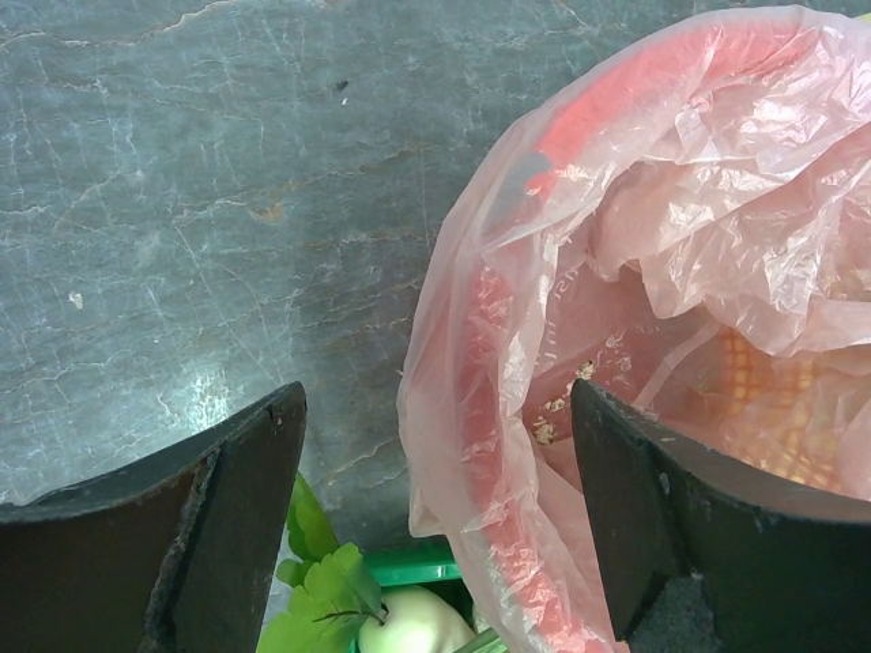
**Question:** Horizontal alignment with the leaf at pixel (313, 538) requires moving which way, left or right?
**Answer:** Left.

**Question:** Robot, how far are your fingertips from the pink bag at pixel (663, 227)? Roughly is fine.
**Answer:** 14 cm.

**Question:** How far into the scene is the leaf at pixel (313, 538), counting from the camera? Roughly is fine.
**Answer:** 26 cm.

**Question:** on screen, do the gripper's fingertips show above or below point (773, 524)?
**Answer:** Above.

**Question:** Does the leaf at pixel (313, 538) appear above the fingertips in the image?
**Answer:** No.

